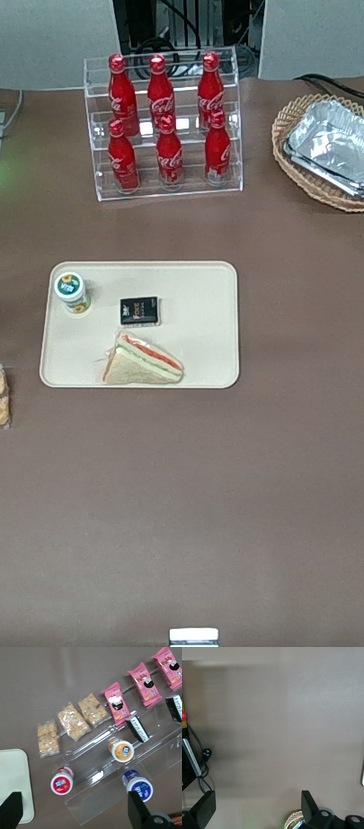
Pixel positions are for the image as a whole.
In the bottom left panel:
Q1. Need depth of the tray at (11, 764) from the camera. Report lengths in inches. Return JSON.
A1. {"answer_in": 24.5}

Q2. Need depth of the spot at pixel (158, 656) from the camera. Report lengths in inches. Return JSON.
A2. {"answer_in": 21.2}

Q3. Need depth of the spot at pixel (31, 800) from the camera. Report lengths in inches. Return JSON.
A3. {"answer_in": 25.1}

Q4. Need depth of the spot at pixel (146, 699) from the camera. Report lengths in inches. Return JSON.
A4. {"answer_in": 21.6}

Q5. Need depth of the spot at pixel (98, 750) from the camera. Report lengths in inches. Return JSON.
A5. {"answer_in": 24.7}

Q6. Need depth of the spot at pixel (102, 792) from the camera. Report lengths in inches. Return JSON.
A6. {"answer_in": 24.4}

